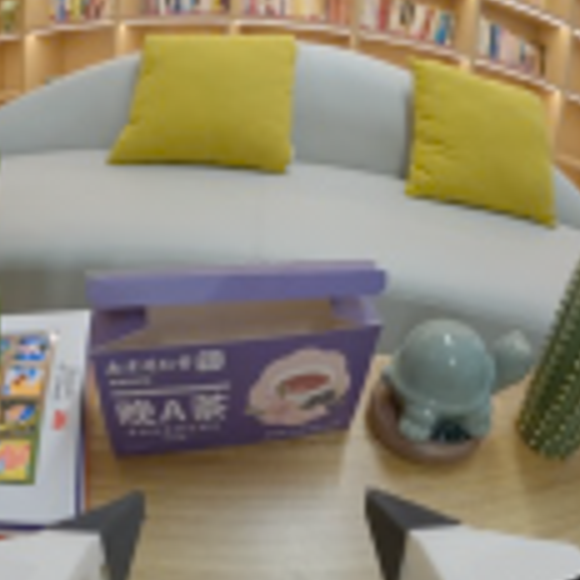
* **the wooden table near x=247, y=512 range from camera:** 9.0in
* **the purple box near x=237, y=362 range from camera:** 9.0in
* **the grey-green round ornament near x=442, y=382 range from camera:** 9.9in
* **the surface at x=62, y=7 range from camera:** 71.2in
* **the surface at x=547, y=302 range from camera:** 25.4in
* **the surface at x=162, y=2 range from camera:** 70.6in
